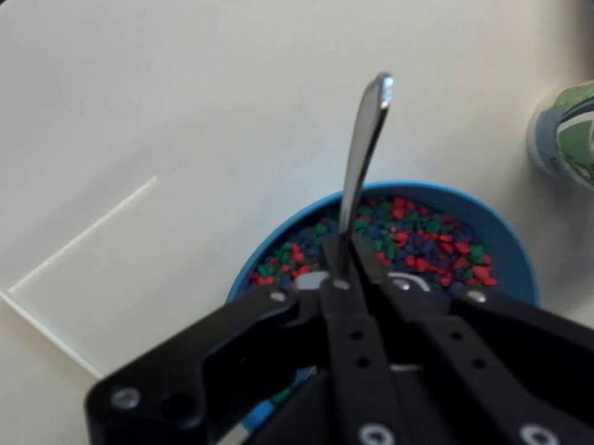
Measure the straight-line distance from the spot at (127, 378) to the spot at (126, 309). I need it in millimeters. Roughly is fine. Number only. Answer: 201
Find the distance between the spot at (136, 333) and the camera. I need it in millimeters. Roughly is fine. Number only. Answer: 280
how far apart the spot at (549, 283) and the spot at (258, 183)
I need it in millimeters. Roughly is fine. Number only. Answer: 221
Nearer to camera: the spot at (127, 378), or the spot at (549, 283)? Answer: spot at (127, 378)
